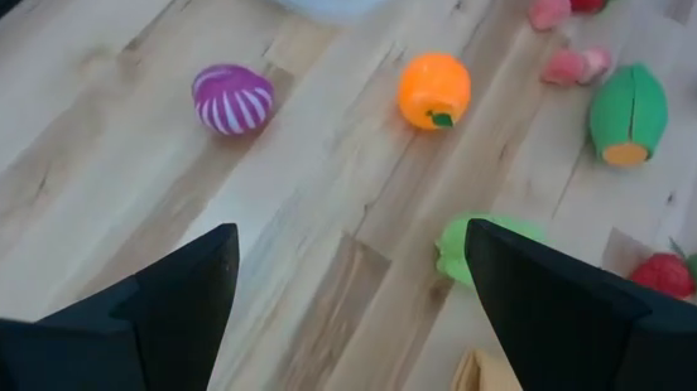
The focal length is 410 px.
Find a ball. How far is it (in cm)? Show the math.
Pixel: (231, 92)
Edge pixels: (193, 99), (273, 99)
Size in pixels = 273 − 193 = 80 px
Physical size ≈ 5.3 cm
Distance = focal length × physical size / size in pixels = 410 × 5.3 / 80 = 27.2 cm
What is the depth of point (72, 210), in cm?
27.9
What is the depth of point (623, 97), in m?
0.304
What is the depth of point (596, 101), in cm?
32.4
